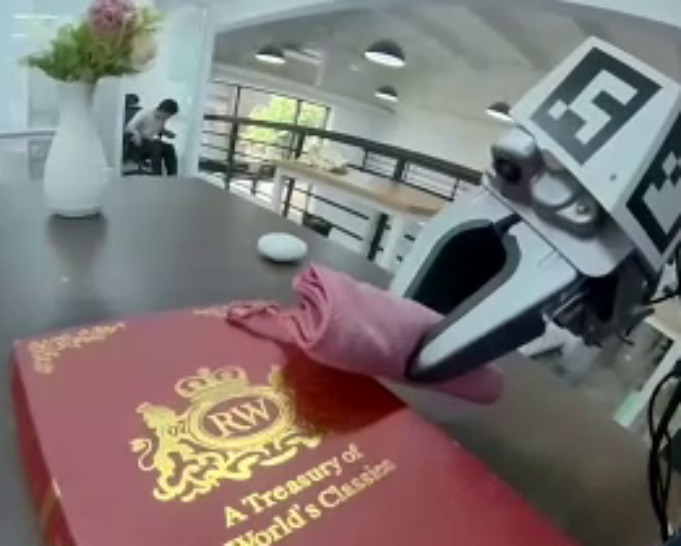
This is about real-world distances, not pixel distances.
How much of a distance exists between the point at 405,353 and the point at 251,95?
19.717 ft

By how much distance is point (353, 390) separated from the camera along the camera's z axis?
203mm

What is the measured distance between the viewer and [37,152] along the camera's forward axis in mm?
3286

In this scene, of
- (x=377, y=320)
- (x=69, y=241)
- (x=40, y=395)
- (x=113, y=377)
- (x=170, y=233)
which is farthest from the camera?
(x=170, y=233)

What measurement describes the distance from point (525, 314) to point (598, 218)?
59mm

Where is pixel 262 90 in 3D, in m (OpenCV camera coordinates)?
(-1.014, -2.597, 5.636)

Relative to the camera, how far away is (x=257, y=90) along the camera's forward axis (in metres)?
5.59

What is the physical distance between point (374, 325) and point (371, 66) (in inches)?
245.82

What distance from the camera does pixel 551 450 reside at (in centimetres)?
28.7

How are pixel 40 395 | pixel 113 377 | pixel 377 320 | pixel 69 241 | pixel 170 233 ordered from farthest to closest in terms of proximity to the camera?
1. pixel 170 233
2. pixel 69 241
3. pixel 377 320
4. pixel 113 377
5. pixel 40 395

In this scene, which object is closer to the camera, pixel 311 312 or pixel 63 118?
pixel 311 312

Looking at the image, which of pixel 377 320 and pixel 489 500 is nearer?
pixel 489 500

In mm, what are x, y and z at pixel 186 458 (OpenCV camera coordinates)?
(-59, 68, 130)

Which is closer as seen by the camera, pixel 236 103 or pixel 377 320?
pixel 377 320

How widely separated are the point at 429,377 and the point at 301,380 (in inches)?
2.82

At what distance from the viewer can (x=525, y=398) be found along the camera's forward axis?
1.182 ft

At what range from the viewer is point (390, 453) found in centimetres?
16.3

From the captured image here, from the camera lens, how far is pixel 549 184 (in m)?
0.20

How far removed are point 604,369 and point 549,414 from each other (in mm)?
3346

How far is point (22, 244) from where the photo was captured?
427mm

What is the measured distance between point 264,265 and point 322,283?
1.063 ft

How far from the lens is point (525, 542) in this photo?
0.13 m

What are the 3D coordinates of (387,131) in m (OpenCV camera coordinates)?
(0.652, -1.953, 5.722)
